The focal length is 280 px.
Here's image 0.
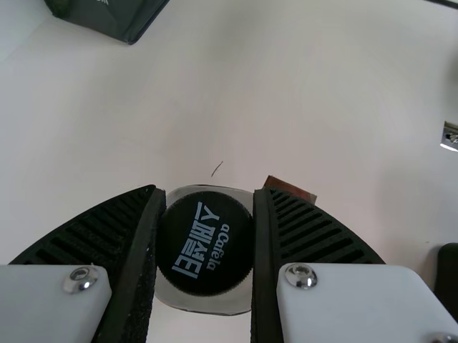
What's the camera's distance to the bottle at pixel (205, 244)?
10.2 centimeters
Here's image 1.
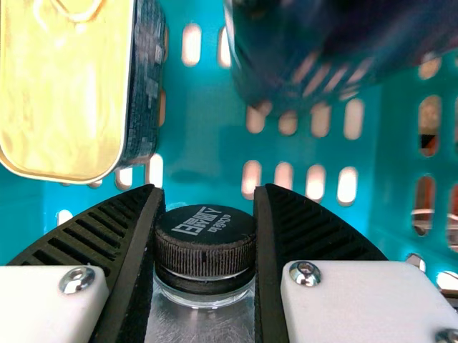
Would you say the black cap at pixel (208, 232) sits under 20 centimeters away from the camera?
Yes
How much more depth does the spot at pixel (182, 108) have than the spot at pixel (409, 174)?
2.8 centimeters
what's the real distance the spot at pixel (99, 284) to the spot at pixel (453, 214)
12.4 centimeters
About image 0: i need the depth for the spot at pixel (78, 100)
34.7 centimeters
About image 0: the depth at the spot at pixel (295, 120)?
34.8 centimeters
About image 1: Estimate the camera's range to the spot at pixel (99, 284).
6.4 centimeters
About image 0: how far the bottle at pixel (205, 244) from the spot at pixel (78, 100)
32.4 centimeters
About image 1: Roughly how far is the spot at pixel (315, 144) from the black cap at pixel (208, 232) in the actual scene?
8.8 centimeters
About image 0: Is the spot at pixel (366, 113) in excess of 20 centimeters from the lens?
Yes
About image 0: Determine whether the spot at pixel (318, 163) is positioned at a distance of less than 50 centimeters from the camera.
Yes
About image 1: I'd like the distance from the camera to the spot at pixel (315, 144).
15.6 centimeters
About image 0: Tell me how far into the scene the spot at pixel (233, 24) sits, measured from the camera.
40.6 centimeters
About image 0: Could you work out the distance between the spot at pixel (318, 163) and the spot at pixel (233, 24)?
24.0 centimeters
